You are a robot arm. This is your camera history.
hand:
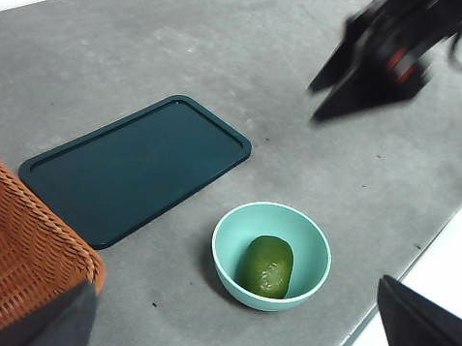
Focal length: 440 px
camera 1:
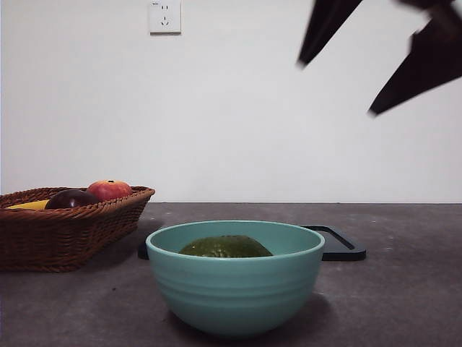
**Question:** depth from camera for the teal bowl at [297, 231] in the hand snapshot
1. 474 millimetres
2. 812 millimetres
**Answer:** 1

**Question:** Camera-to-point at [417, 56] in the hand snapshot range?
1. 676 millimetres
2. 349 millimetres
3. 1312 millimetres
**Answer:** 2

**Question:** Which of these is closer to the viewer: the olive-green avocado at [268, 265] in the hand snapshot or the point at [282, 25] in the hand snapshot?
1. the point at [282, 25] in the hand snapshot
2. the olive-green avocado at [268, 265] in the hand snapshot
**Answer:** 2

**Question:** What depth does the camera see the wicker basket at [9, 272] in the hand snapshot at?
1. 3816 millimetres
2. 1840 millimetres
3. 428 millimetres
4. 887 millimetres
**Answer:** 3

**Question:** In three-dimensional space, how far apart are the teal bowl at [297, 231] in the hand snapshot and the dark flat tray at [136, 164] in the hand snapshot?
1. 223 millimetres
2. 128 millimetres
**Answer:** 1

